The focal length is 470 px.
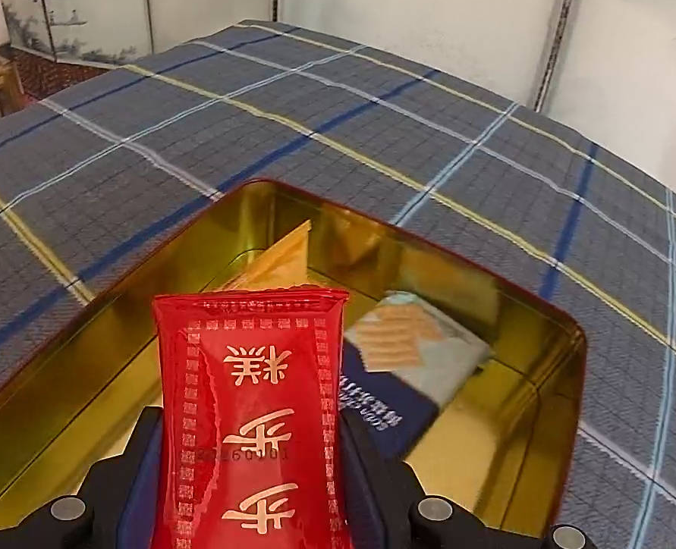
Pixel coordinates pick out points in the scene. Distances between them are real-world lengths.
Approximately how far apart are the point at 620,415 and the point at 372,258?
0.548 ft

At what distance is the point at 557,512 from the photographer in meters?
0.13

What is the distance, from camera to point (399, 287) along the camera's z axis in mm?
233

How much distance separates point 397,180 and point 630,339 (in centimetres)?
20.0

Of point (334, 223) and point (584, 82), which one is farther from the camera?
point (584, 82)

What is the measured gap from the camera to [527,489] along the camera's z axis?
16.0cm

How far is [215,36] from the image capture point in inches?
21.93

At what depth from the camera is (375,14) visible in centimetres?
69.8

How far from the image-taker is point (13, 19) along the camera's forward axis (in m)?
1.34

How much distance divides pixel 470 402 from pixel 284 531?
0.459ft

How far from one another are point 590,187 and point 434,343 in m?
0.30

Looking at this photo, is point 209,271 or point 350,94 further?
point 350,94

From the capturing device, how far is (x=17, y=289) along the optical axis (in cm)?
21.6

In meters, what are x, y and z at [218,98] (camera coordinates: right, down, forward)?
(-0.107, -0.167, 0.405)

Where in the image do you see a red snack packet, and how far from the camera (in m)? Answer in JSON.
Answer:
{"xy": [255, 468], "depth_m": 0.104}

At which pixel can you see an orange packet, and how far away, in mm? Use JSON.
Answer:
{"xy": [281, 263], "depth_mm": 197}

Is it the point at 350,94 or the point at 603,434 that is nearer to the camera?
the point at 603,434

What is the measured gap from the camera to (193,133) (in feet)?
1.16

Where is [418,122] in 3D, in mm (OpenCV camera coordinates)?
(79, -142, 420)
